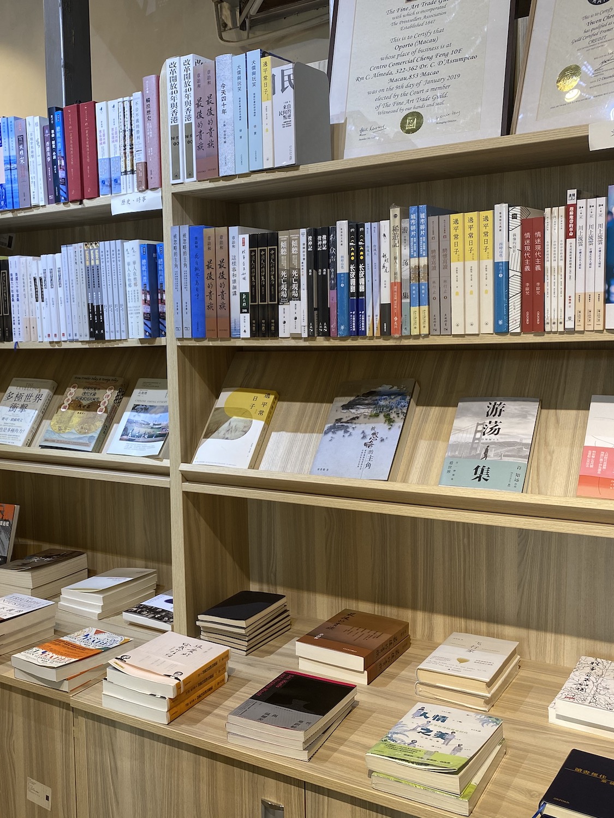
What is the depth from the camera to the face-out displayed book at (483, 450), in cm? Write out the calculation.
Opposite edges: (439, 483), (539, 400)
Actual span across the line of sight ≈ 27.5 cm
Span in the image = √((539 − 439)² + (483 − 400)²) = 130 px
Focal length ≈ 820 px
Depth = focal length × actual span / span in the image = 820 × 27.5 / 130 = 173.5 cm
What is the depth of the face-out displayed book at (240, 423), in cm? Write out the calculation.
Opposite edges: (193, 462), (276, 392)
Actual span across the line of sight ≈ 27.3 cm
Span in the image = √((276 − 193)² + (462 − 392)²) = 109 px
Depth = focal length × actual span / span in the image = 820 × 27.3 / 109 = 205.4 cm
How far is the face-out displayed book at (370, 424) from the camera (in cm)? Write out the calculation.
Opposite edges: (310, 472), (415, 381)
Actual span across the line of sight ≈ 32.1 cm
Span in the image = √((415 − 310)² + (472 − 381)²) = 139 px
Depth = focal length × actual span / span in the image = 820 × 32.1 / 139 = 189.4 cm
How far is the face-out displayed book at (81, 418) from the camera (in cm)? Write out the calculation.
Opposite edges: (38, 445), (123, 379)
Actual span across the line of sight ≈ 31.3 cm
Span in the image = √((123 − 38)² + (445 − 379)²) = 108 px
Depth = focal length × actual span / span in the image = 820 × 31.3 / 108 = 237.6 cm
